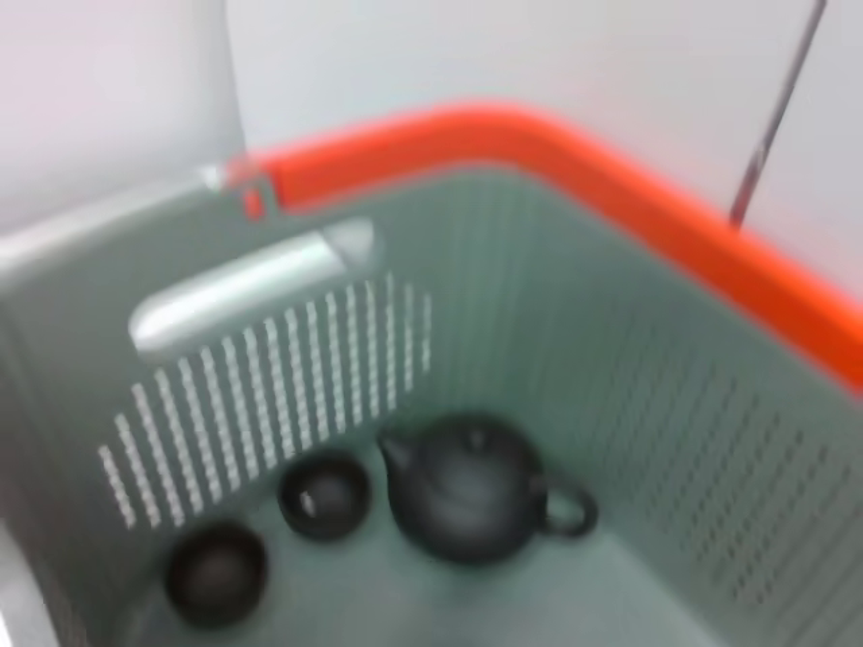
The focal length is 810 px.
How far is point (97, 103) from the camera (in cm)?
59.0
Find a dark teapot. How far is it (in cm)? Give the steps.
Pixel: (468, 488)
Opposite edges: (470, 414), (506, 557)
Apparent size = sqrt((506 - 470)**2 + (557 - 414)**2) = 147 px
Actual size ~ 7.2 cm
Distance from the camera = focal length * actual size / apparent size = 810 * 7.2 / 147 = 39.7 cm
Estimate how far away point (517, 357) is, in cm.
42.8
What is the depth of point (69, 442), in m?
0.317
